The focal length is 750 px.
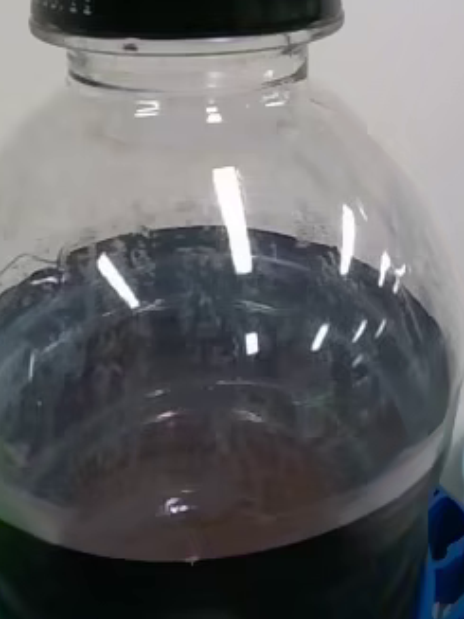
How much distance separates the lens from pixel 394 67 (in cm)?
30.7

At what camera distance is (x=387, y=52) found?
0.30 meters

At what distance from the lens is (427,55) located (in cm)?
31.1

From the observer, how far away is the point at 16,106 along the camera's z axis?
0.845ft

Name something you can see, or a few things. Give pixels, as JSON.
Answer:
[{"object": "bottle", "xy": [188, 407]}]

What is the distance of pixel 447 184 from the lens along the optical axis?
337 mm
